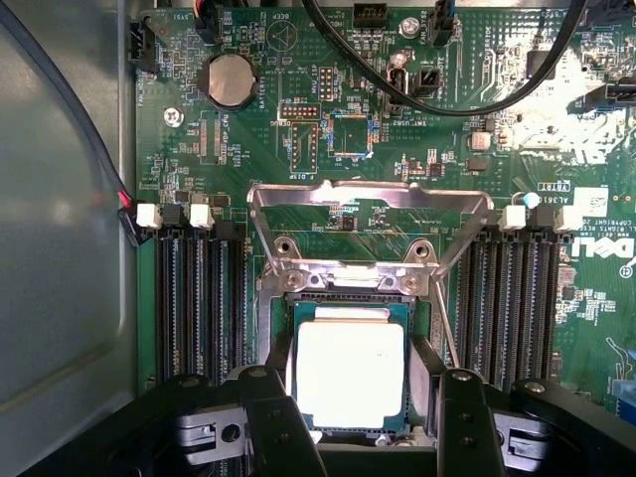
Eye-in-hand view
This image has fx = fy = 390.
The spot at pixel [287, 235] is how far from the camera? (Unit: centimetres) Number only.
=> 16
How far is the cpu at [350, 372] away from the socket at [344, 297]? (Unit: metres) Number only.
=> 0.03
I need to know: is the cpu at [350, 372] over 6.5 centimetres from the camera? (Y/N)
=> Y
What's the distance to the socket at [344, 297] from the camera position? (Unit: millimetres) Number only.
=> 160
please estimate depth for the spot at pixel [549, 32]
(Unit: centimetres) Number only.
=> 15
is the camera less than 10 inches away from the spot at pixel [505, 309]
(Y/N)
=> Y
